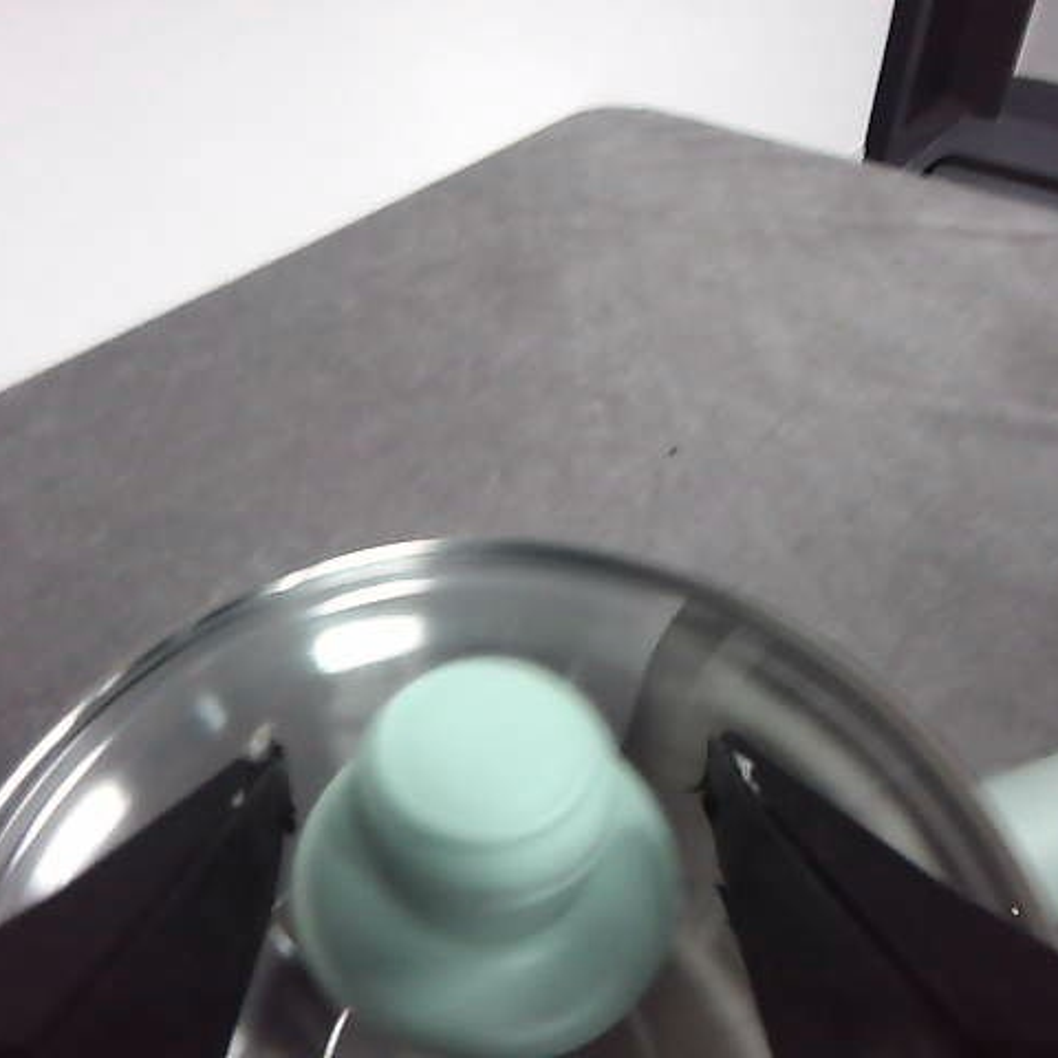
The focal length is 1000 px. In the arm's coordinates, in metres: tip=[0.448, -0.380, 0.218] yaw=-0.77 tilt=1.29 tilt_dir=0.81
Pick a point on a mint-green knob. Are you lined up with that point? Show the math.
Mint-green knob: at (488, 847)
Where the gripper would land if it went straight down: (507, 770)
Error right in the picture ≈ -0.002 m
Error up in the picture ≈ -0.015 m
Picture right, in the arm's axes = (cos(yaw), sin(yaw)) = (cos(-0.77), sin(-0.77)) = (0.718, -0.696)
Picture up, in the arm's axes = (-sin(yaw), cos(yaw)) = (0.696, 0.718)
Move = error right × picture right + error up × picture up = -0.002 × (0.718, -0.696) + (-0.015) × (0.696, 0.718) = (-0.012, -0.009) m
Target = tip + move = (0.448, -0.380) + (-0.012, -0.009) = (0.436, -0.389) m
Length of the move = √((-0.012)² + (-0.009)²) = 0.015 m
Lined up (within 0.02 m)? 0.015 < 0.02, so yes
